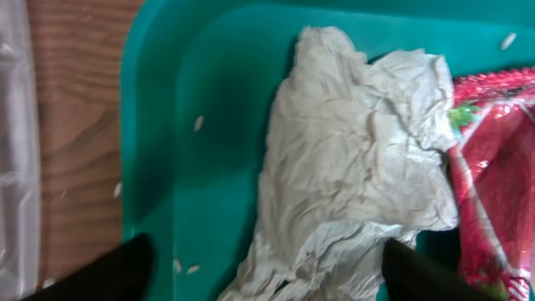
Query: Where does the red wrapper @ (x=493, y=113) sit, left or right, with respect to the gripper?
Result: right
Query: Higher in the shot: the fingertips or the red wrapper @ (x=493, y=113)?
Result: the red wrapper @ (x=493, y=113)
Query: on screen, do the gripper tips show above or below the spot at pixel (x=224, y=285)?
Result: above
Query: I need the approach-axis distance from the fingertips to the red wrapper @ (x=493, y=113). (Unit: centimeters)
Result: 1.9
